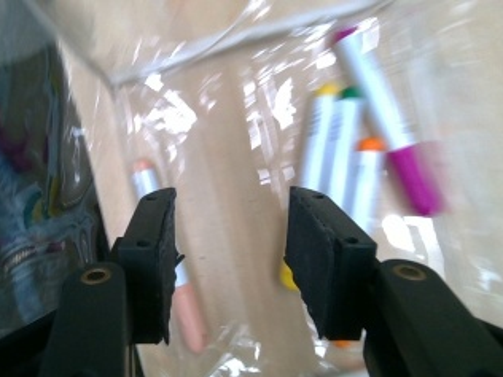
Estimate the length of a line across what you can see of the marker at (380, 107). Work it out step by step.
Real size ≈ 13.4 cm
Endpoints: (342, 31), (434, 213)
Size in pixels = √((434 − 342)² + (213 − 31)²) = 204 px
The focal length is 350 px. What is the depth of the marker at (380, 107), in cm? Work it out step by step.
Distance from the camera = focal length × real size ÷ size in pixels = 350 × 13.4 ÷ 204 = 23.0 cm
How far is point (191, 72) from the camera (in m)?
0.25
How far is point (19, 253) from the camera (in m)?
0.28
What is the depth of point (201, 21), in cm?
24.8
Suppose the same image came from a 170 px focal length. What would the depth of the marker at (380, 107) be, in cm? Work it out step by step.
Distance from the camera = focal length × real size ÷ size in pixels = 170 × 13.4 ÷ 204 = 11.2 cm
